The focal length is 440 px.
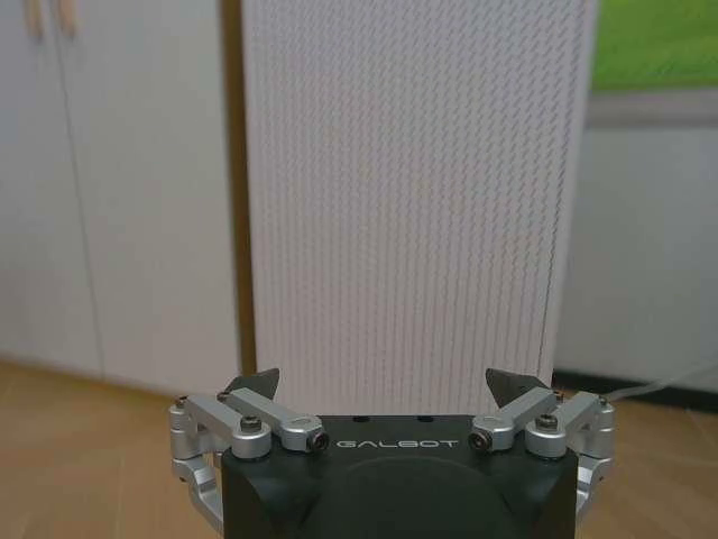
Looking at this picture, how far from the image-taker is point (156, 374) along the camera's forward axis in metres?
0.91

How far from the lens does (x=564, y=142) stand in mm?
586

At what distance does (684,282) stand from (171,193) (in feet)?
3.52

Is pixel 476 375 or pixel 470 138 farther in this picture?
pixel 476 375

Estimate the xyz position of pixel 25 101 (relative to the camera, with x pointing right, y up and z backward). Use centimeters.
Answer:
(-64.4, 33.6, -84.5)

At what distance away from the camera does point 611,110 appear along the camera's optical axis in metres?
0.92

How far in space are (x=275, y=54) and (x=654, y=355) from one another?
3.346 feet

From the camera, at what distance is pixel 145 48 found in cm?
74.3

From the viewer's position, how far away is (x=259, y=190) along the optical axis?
29.17 inches

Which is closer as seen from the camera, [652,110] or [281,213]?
[281,213]

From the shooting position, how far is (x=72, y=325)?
0.95m

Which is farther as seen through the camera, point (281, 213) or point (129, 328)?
point (129, 328)

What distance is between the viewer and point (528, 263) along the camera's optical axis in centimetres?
62.9

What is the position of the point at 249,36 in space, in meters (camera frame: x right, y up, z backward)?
(-0.173, 0.375, -0.687)

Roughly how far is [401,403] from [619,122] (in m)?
0.74

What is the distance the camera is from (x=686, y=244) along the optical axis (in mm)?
936

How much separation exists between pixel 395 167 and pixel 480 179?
4.97 inches

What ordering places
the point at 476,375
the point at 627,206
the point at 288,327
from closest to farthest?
the point at 476,375 → the point at 288,327 → the point at 627,206

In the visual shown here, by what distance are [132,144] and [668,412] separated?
126.6cm

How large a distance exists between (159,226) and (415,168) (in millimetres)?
488

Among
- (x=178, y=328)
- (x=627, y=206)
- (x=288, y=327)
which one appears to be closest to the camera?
(x=288, y=327)

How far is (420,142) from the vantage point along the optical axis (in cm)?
64.5

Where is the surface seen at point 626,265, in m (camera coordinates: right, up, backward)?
(0.595, 0.024, -0.982)
